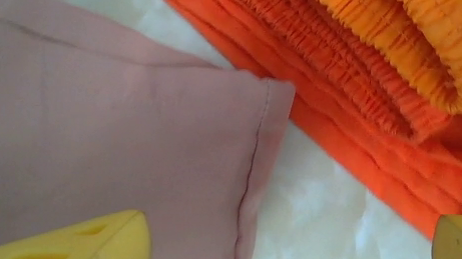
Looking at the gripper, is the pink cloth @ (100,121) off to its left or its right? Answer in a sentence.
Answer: Aligning the TCP with the pink cloth requires a shift to the left.
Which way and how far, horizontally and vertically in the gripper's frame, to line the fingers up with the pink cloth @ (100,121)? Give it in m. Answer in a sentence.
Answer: It's 0.088 metres left and 0.020 metres down in the gripper's frame.
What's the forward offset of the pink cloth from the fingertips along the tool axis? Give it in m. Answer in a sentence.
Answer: The gripper's remaining advance to be level with the pink cloth is 0.085 metres.
